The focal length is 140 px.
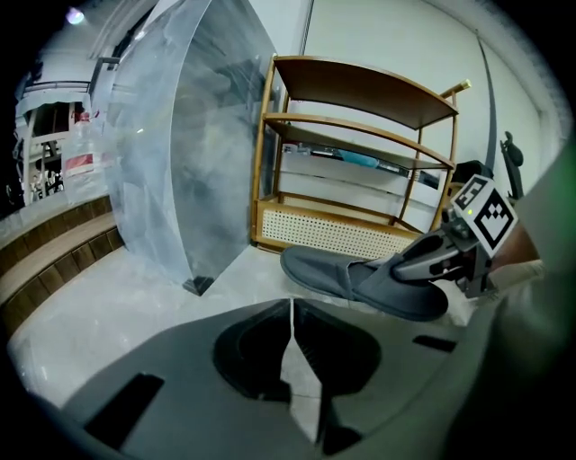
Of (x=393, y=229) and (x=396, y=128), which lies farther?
(x=396, y=128)

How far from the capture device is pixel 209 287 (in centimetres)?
32.4

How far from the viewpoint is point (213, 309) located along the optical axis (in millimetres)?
269

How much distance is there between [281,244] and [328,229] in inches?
6.66

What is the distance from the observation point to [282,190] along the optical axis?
2.306ft

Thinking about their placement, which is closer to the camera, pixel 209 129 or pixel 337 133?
pixel 209 129

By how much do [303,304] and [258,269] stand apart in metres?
0.352

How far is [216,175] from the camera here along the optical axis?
276mm

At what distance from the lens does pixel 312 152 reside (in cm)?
59.8

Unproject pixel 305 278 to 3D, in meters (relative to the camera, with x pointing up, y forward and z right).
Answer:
(-0.088, 0.242, 0.030)

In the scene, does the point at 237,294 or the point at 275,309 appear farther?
the point at 237,294

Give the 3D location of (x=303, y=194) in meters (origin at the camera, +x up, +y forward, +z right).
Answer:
(0.188, 0.687, 0.074)

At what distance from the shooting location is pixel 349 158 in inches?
22.78

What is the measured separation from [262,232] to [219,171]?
0.818 ft

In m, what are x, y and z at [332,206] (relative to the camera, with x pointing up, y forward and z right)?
(0.125, 0.671, 0.220)

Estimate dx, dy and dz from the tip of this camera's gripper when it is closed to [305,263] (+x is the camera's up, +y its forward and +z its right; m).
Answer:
(-0.011, 0.146, 0.023)

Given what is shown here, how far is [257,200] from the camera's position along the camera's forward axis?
43.0 centimetres

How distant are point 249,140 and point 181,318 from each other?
0.509 metres

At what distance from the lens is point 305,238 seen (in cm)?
44.9

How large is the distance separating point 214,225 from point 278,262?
246 mm

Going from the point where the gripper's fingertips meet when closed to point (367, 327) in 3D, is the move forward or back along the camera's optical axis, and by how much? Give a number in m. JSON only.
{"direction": "back", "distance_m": 0.056}

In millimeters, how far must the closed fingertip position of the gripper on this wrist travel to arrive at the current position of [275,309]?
30

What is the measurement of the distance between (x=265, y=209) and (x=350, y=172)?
1.486 feet

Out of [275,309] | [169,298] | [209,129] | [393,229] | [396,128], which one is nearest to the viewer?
[275,309]

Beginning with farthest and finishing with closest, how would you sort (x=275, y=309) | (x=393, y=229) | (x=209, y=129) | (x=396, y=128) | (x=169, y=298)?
(x=396, y=128)
(x=393, y=229)
(x=169, y=298)
(x=209, y=129)
(x=275, y=309)

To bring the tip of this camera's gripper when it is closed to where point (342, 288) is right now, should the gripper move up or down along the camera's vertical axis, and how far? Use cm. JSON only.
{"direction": "down", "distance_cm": 4.5}

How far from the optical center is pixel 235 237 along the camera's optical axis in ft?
1.393
